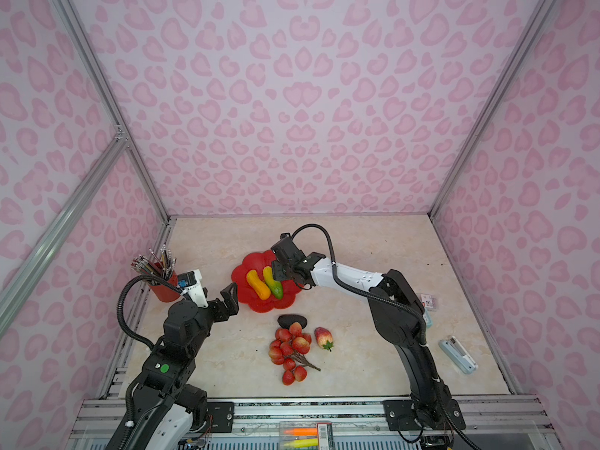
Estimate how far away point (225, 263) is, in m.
1.081
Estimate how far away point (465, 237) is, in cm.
107.6
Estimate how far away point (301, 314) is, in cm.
94.9
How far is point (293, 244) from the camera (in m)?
0.775
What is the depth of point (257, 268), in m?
1.043
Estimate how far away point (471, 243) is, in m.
1.047
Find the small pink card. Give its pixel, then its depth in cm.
(427, 302), 94.0 cm
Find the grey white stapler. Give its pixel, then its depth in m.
(451, 345), 0.848 m
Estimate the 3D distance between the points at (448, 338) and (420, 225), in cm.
50.6
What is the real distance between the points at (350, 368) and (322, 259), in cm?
36.4
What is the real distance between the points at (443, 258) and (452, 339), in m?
0.344
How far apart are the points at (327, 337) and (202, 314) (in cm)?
39.7
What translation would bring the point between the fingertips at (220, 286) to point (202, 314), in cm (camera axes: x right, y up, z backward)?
-1.3, -4.4, 11.7
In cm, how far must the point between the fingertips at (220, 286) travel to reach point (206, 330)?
15.0
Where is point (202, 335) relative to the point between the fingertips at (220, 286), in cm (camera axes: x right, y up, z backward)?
-0.5, -8.0, 14.7
